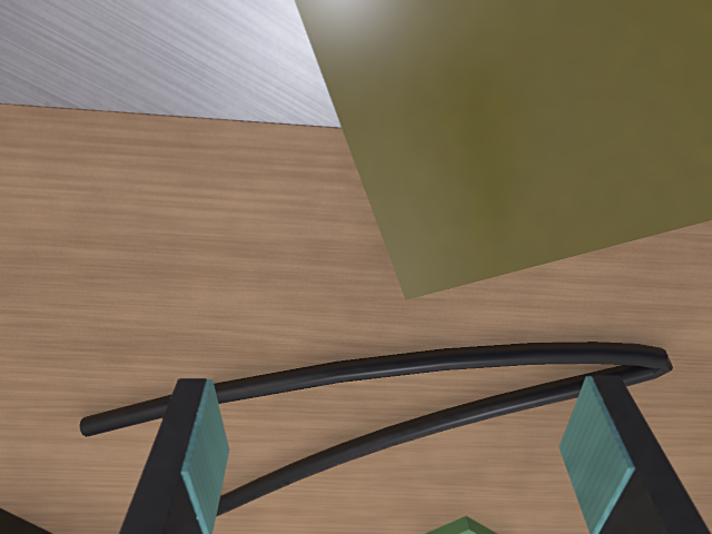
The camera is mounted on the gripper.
The camera is separated from the tile seen at (518, 126) by 114 mm.
Comparing pixel (435, 70) and pixel (33, 436), the smaller distance from the camera belongs to pixel (435, 70).
From the lens, pixel (136, 144) is about 120 mm away.
In camera coordinates, pixel (266, 201) has a depth of 130 mm.
From the viewpoint of this photo, pixel (177, 138) is 119 mm away.
